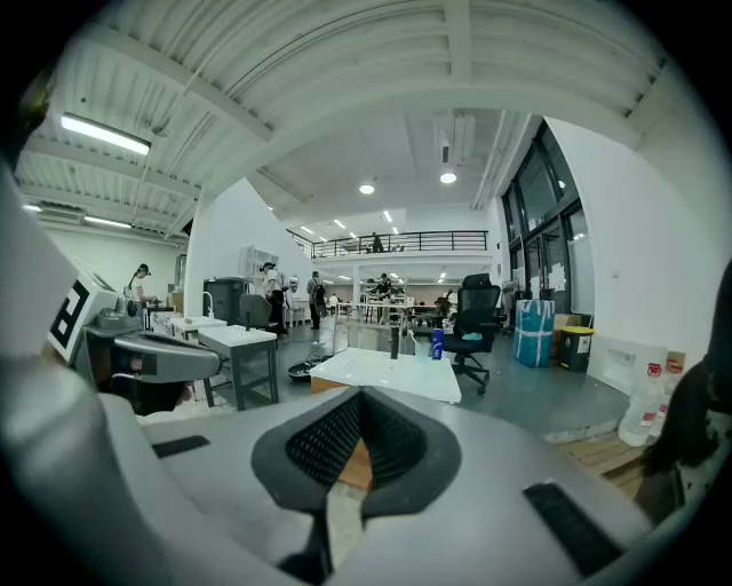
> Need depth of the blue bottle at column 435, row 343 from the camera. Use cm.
Its depth is about 81.8 cm.
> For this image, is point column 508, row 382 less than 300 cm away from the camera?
yes
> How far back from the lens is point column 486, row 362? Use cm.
That's 203.3 cm.
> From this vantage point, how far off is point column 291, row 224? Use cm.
Around 736.0 cm.
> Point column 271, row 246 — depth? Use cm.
Maybe 380.9 cm.
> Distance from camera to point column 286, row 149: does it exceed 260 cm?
no
